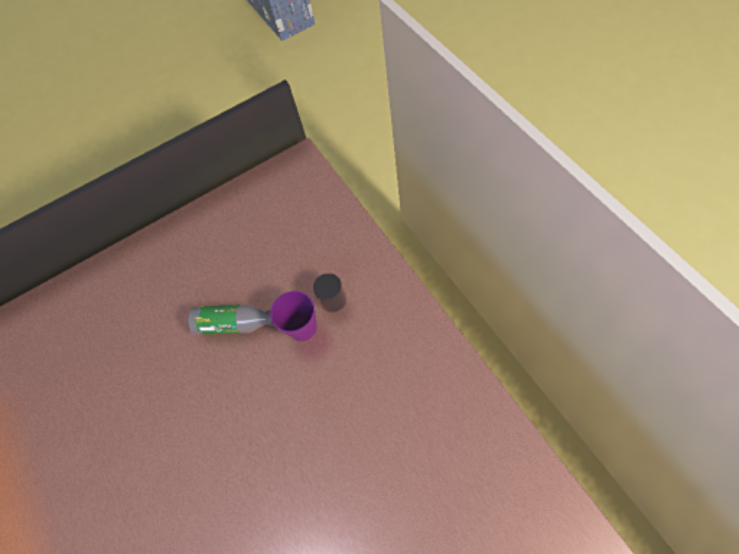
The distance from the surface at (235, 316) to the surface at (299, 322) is 129 millimetres.
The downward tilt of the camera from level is 62°.
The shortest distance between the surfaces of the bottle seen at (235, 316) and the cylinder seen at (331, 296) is 93 millimetres.
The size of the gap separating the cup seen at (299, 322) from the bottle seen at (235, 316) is 19 millimetres.
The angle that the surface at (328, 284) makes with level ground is 0°.
